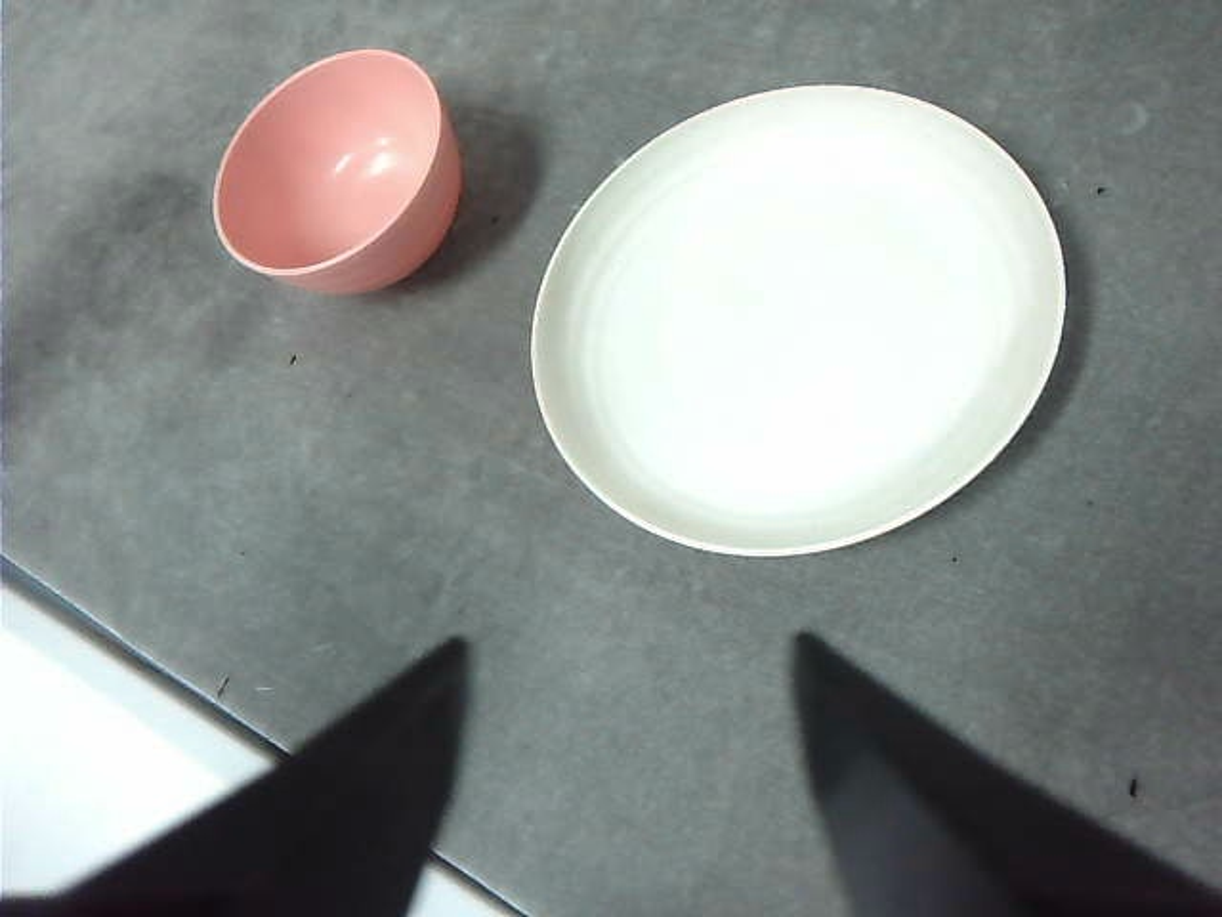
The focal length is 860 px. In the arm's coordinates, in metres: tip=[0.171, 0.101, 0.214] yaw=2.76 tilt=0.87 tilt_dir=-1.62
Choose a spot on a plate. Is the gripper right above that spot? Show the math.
Plate: at (799, 316)
Where the gripper would land: (830, 777)
Offset right in the picture ~ 0.004 m
Offset up in the picture ~ 0.174 m
Picture right, in the arm's axes = (cos(yaw), sin(yaw)) = (cos(2.76), sin(2.76)) = (-0.928, 0.372)
Picture up, in the arm's axes = (-sin(yaw), cos(yaw)) = (-0.372, -0.928)
Move = offset right * picture right + offset up * picture up = 0.004 * (-0.928, 0.372) + 0.174 * (-0.372, -0.928) = (-0.068, -0.160) m
Goal = tip + move = (0.171, 0.101) + (-0.068, -0.160) = (0.103, -0.059) m
Length of the move = sqrt((-0.068)**2 + (-0.160)**2) = 0.174 m
Lined up (within 0.02 m)? 0.174 >= 0.02, so no
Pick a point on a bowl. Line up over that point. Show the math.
Bowl: at (338, 172)
Where the gripper would land: (830, 777)
Offset right in the picture ~ -0.220 m
Offset up in the picture ~ 0.294 m
Picture right, in the arm's axes = (cos(yaw), sin(yaw)) = (cos(2.76), sin(2.76)) = (-0.928, 0.372)
Picture up, in the arm's axes = (-sin(yaw), cos(yaw)) = (-0.372, -0.928)
Move = offset right * picture right + offset up * picture up = -0.220 * (-0.928, 0.372) + 0.294 * (-0.372, -0.928) = (0.095, -0.355) m
Goal = tip + move = (0.171, 0.101) + (0.095, -0.355) = (0.266, -0.254) m
Length of the move = sqrt(0.095**2 + (-0.355)**2) = 0.367 m
Already lined up (within 0.02 m)? 0.367 >= 0.02, so no
